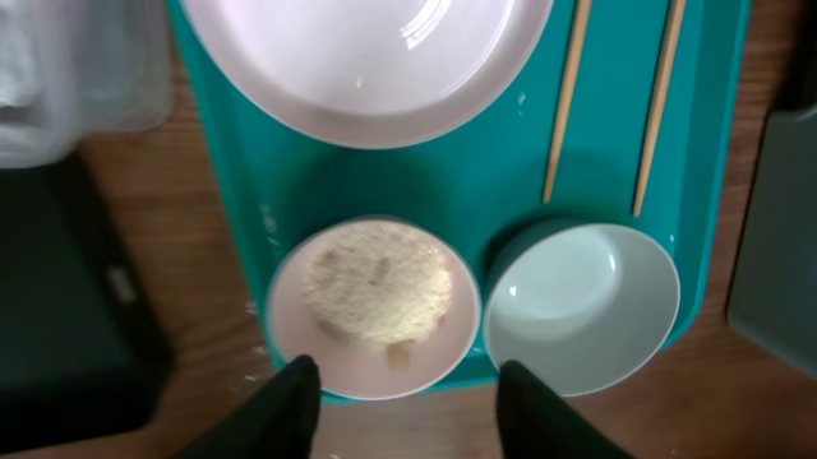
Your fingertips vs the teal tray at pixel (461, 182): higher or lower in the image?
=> lower
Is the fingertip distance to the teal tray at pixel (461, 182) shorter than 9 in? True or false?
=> true
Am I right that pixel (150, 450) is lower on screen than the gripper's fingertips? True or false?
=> true
